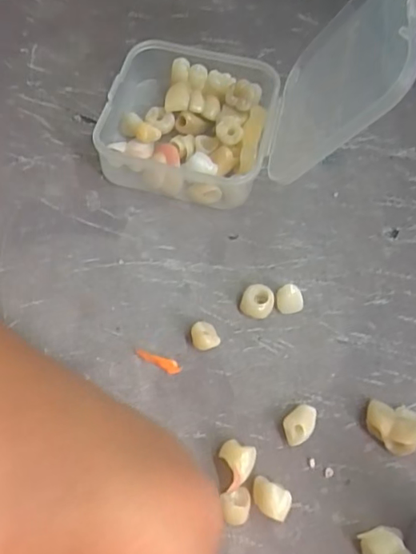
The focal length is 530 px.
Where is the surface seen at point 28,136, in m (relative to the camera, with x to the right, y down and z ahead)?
(-0.065, -0.051, 0.183)

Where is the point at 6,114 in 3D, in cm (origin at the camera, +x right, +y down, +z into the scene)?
(-7.4, -6.0, 18.7)

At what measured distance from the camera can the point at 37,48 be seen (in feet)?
0.665

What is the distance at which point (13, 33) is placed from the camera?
20.3cm

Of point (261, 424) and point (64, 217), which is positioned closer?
point (261, 424)

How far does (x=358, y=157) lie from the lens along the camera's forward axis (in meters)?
0.190

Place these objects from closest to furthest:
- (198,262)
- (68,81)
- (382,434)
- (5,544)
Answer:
(5,544), (382,434), (198,262), (68,81)

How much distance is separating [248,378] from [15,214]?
9.1cm

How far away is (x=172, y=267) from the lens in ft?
0.545

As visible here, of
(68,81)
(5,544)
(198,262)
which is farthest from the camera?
(68,81)

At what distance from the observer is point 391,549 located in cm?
13.2

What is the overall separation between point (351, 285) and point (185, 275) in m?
0.052

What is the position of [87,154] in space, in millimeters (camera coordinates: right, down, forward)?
(-43, -43, 182)

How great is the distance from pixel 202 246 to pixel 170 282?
0.053 feet

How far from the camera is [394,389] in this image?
155 mm

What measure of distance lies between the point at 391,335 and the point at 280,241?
44 millimetres

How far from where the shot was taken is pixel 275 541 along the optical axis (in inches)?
5.40

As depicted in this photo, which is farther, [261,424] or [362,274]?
[362,274]

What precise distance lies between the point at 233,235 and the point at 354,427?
0.066 metres

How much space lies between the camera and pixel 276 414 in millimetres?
149

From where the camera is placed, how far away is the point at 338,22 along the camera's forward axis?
16.4 centimetres

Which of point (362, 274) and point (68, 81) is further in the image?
point (68, 81)

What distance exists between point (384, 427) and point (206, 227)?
7.7 cm
